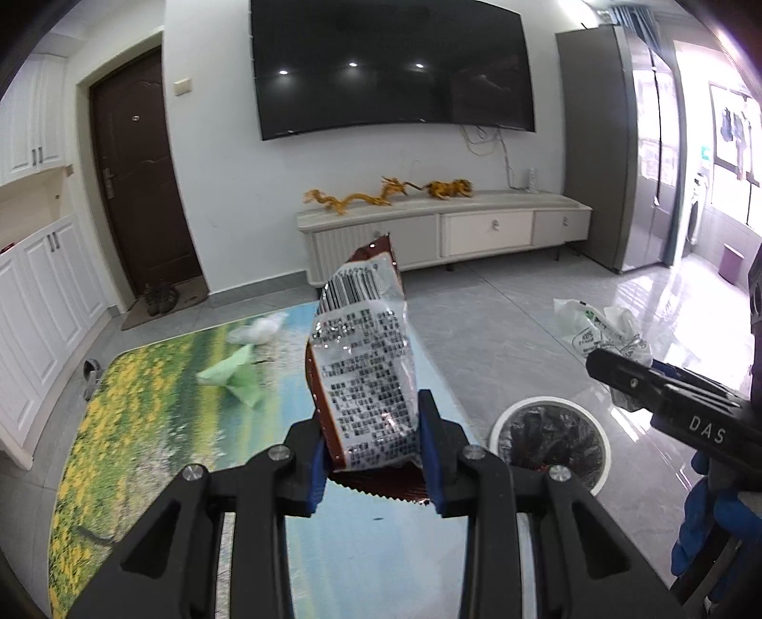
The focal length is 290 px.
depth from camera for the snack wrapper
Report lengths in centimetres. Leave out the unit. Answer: 10.0
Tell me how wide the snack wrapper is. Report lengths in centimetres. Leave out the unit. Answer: 3.9
